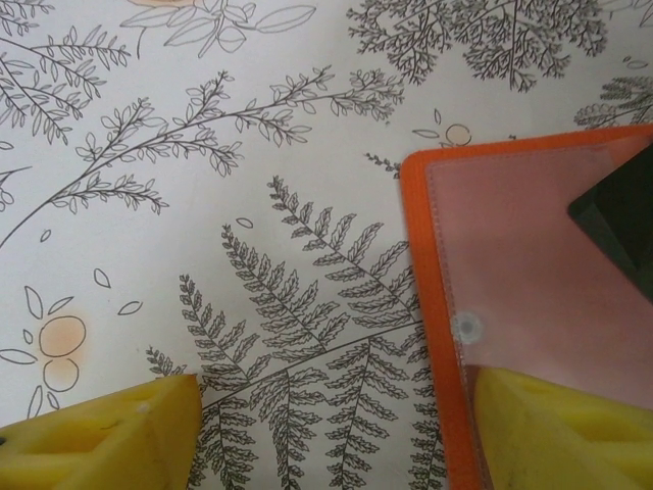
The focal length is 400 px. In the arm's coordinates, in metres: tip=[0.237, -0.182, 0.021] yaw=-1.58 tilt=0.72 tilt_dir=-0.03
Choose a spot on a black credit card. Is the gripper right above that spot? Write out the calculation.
Black credit card: at (613, 211)
Spot straight below the gripper: (337, 388)
Gap right in the picture ≈ 0.072 m
Gap up in the picture ≈ 0.042 m
Picture right, in the arm's axes = (cos(yaw), sin(yaw)) = (cos(-1.58), sin(-1.58)) = (-0.009, -1.000)
Picture up, in the arm's axes = (-sin(yaw), cos(yaw)) = (1.000, -0.009)
Move = gap right × picture right + gap up × picture up = 0.072 × (-0.009, -1.000) + 0.042 × (1.000, -0.009) = (0.041, -0.072) m
New position = tip + move = (0.237, -0.182) + (0.041, -0.072) = (0.278, -0.254) m
Distance to move = √(0.041² + (-0.072)²) = 0.083 m
Lined up (within 0.02 m)? 0.083 ≥ 0.02, so no
